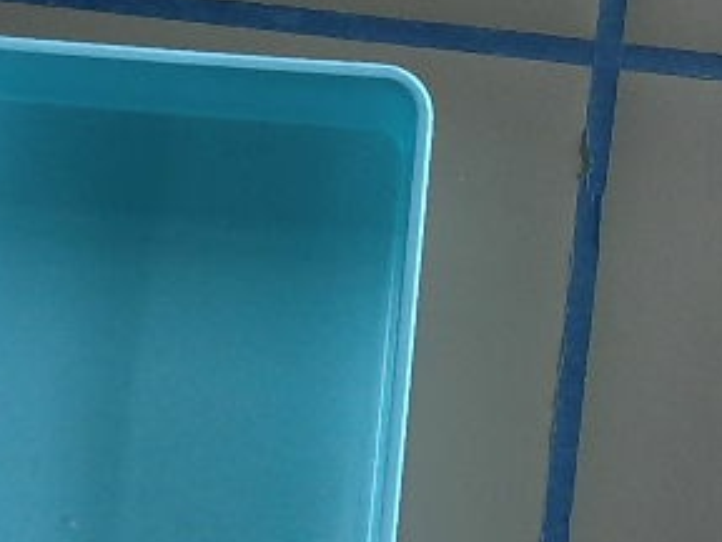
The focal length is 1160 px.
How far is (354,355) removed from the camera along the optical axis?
1.432 ft

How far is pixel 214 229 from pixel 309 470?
0.095 metres

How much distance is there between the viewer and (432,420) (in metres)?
0.440

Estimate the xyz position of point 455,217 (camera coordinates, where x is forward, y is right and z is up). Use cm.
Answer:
(43.7, 3.6, 2.0)

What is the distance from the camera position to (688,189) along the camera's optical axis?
431mm

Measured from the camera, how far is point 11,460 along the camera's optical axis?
446 mm

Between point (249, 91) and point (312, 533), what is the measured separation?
0.540 feet

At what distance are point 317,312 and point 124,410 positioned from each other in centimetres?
8.0

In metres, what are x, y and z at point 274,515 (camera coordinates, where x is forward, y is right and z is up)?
(0.440, -0.031, -0.089)

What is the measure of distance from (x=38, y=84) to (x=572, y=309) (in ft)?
0.690

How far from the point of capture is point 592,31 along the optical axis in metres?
0.432

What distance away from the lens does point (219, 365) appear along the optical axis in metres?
0.440

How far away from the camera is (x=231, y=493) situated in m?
0.441

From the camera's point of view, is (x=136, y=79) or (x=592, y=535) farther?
(x=592, y=535)

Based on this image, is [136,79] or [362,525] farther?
[362,525]

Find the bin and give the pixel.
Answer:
(394, 292)

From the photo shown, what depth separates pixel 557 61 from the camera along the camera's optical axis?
0.434m
